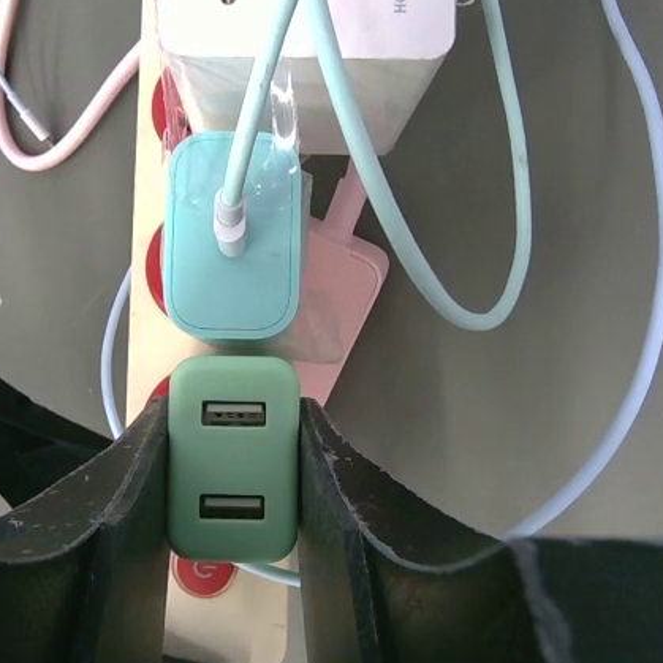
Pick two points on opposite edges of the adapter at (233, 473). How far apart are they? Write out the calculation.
True span ≈ 4.0 cm
Edge pixels: (233, 356), (233, 560)
Span in the image = 560 - 356 = 204 px
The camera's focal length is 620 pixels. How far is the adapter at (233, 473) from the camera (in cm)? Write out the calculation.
Distance from the camera = focal length × true span / span in the image = 620 × 4.0 / 204 = 12.2 cm
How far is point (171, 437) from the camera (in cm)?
11.8
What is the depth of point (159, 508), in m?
0.103
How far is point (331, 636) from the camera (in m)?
0.075
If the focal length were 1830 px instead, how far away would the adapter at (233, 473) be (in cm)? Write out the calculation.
Distance from the camera = focal length × true span / span in the image = 1830 × 4.0 / 204 = 35.9 cm
